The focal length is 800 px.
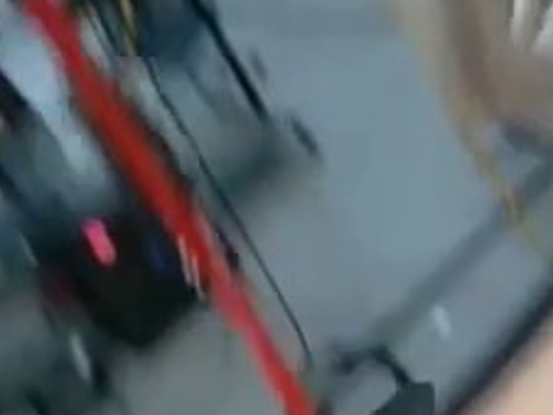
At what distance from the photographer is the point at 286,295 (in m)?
2.610

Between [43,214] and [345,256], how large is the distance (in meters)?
0.929

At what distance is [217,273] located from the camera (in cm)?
45.1

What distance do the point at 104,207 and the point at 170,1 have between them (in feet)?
4.073

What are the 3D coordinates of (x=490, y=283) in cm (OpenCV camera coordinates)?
(60.8, 21.6, 220.2)

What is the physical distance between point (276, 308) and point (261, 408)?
42.5 centimetres

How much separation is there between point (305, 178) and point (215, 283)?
2.802 metres

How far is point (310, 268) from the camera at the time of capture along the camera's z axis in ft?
8.757

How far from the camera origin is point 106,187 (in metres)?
2.684

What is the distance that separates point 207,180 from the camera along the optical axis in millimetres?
3471

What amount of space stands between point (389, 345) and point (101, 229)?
952mm

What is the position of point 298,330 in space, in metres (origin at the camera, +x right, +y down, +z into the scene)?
(0.072, 0.371, 2.416)

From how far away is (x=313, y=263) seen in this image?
2690 mm

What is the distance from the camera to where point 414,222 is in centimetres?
262.6

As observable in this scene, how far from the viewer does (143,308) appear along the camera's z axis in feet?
8.686

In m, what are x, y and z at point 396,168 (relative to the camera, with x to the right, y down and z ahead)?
(0.453, -0.146, 2.967)

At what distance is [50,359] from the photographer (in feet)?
9.171

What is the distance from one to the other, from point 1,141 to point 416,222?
130.8 cm
